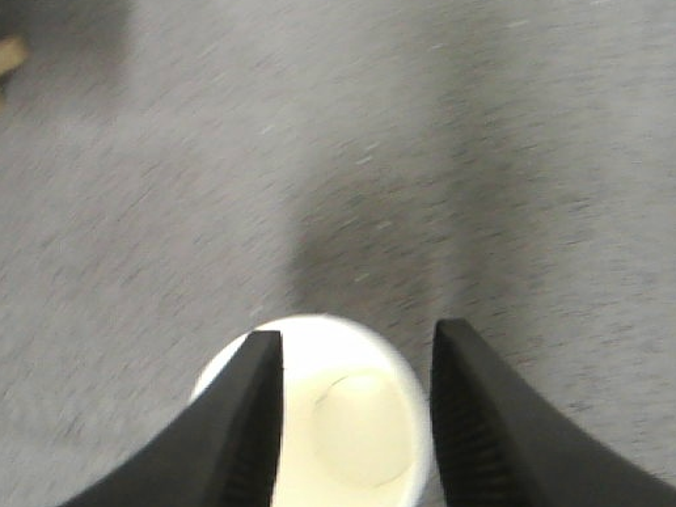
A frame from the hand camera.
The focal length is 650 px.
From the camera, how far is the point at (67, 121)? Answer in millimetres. The point at (67, 121) is at a depth of 474mm.
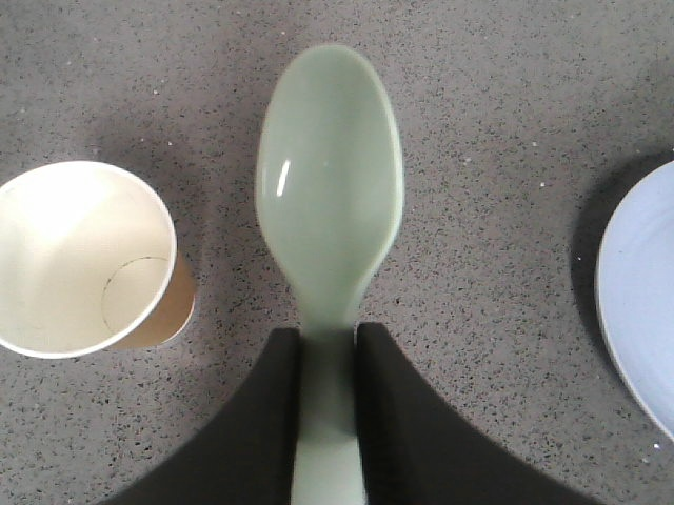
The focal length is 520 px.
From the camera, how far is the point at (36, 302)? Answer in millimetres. The point at (36, 302) is at a depth of 258mm.
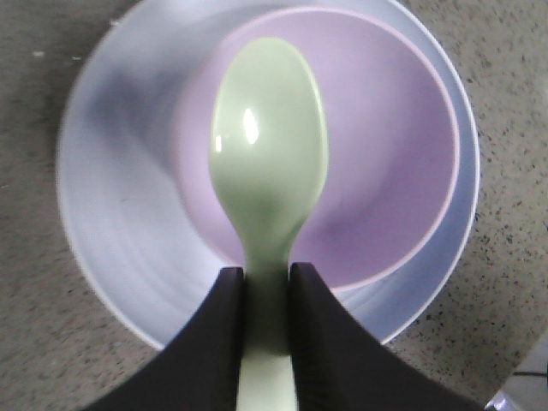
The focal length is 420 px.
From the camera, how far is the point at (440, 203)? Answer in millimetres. The point at (440, 203) is at a depth of 212mm.
